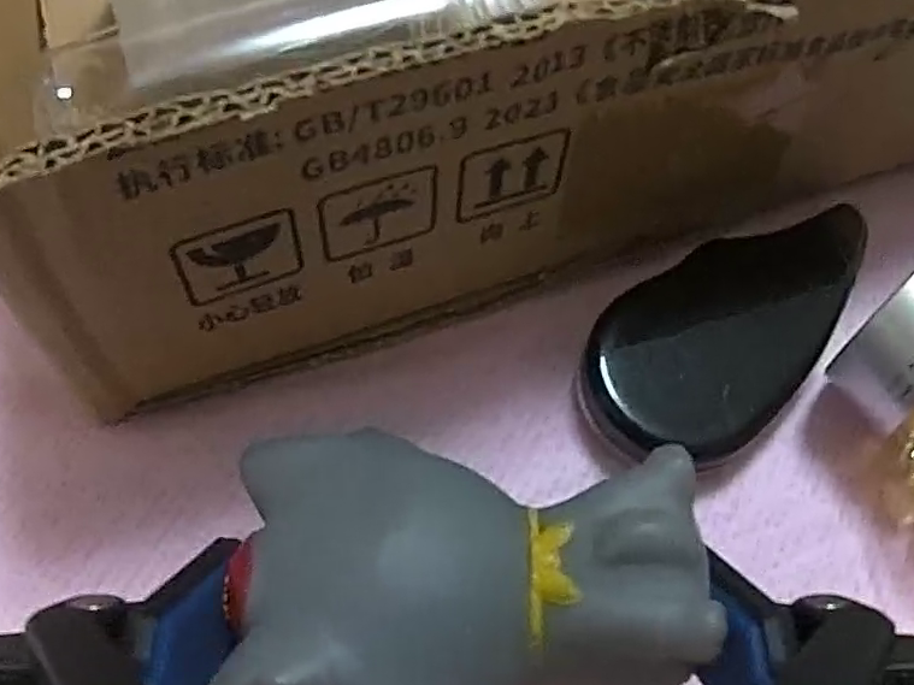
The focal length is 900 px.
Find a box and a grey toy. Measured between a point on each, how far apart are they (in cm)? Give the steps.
Box: pixel (547, 163), depth ≈ 15.2 cm
Grey toy: pixel (463, 596), depth ≈ 11.9 cm
Gap in the image plane ≈ 6.7 cm
Depth gap = 15.2 − 11.9 = 3.3 cm
Distance = √(gap in the image plane² + depth gap²) = √(6.7² + 3.3²) = 7.5 cm
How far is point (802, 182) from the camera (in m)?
0.197
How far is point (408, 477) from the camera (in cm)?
13.0
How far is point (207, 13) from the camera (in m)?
0.160
